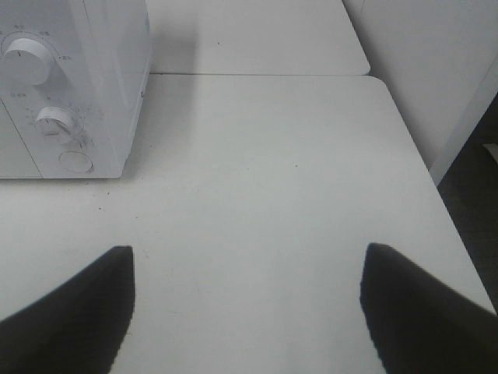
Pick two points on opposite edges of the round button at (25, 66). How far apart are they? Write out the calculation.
True span ≈ 4.0 cm
Edges: (18, 81), (38, 42)
Span in pixels = √((38 − 18)² + (81 − 42)²) = 44 px
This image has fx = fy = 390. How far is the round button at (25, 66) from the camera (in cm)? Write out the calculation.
Distance = focal length × true span ÷ span in pixels = 390 × 4.0 ÷ 44 = 35.5 cm
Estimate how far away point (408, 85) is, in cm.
62.2
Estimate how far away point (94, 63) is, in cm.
37.3
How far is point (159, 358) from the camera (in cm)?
35.6
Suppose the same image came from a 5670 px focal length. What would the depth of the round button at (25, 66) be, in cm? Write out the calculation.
Distance = focal length × true span ÷ span in pixels = 5670 × 4.0 ÷ 44 = 515.5 cm
